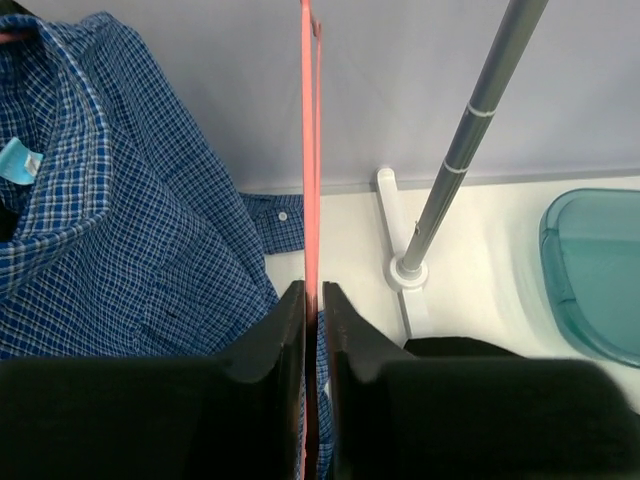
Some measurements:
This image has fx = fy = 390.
straight-line distance point 589,118 to point 507,187 (inches) ... 6
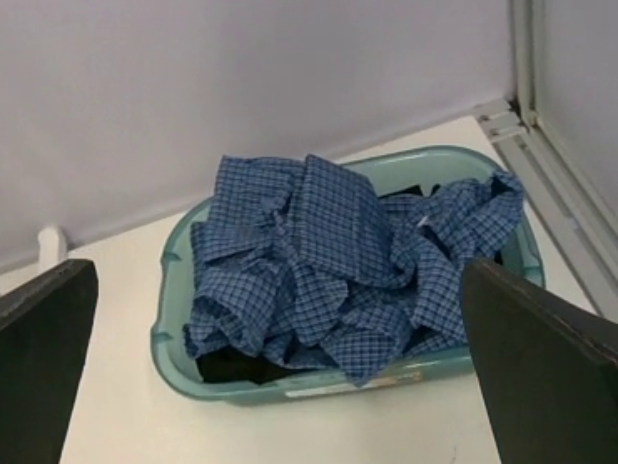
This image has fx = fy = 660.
straight-line distance point 473,378 to point 343,374 (inches) ... 5
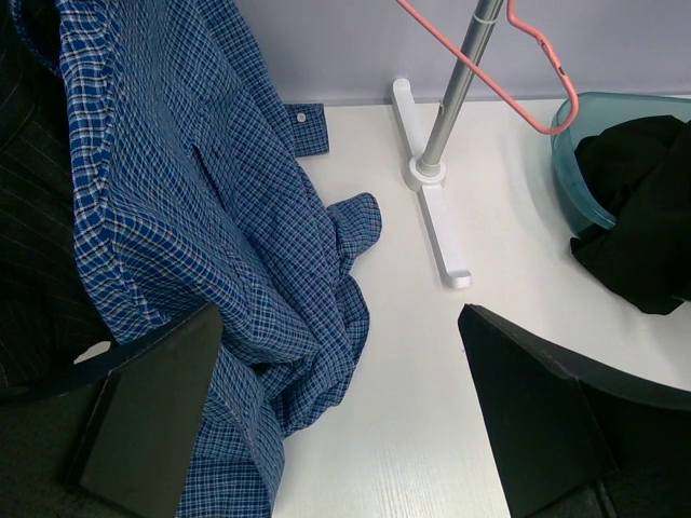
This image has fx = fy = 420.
straight-line distance point 412,162 to point 334,350 (inches) ... 13
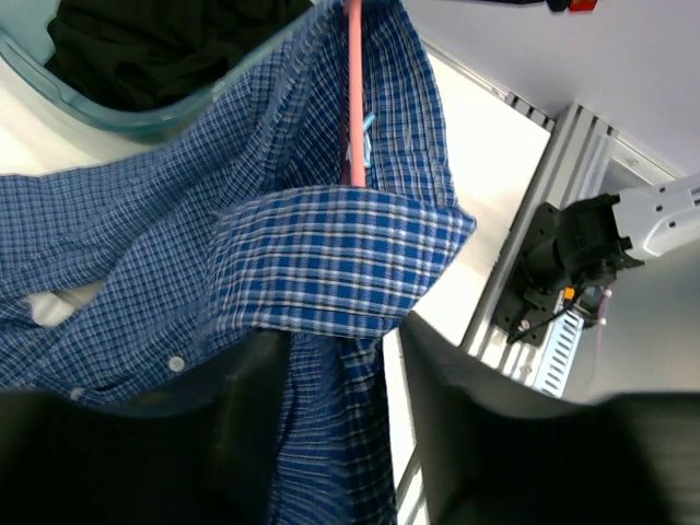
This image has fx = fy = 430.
straight-line distance point 142,79 to point 461,152 (inches) ... 16
